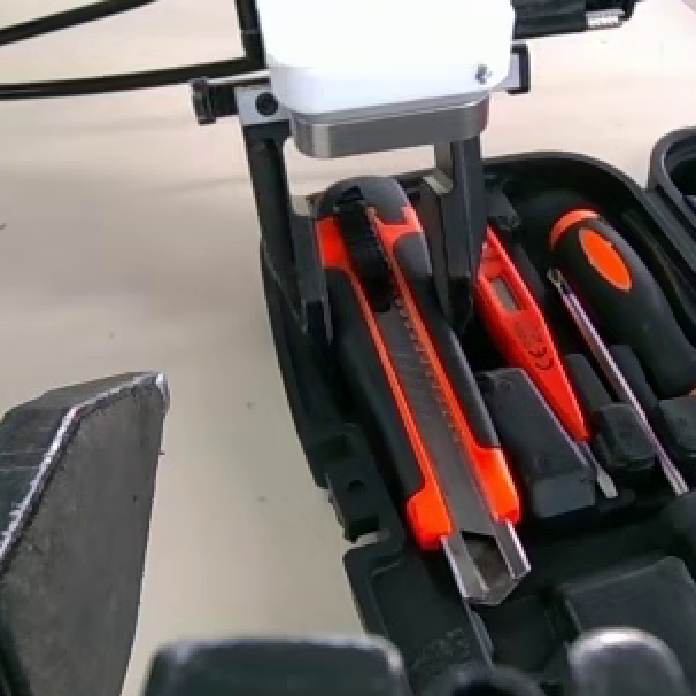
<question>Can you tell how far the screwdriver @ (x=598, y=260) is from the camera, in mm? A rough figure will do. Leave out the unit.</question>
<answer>294</answer>
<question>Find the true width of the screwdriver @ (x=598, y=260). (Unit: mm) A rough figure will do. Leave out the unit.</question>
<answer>22</answer>
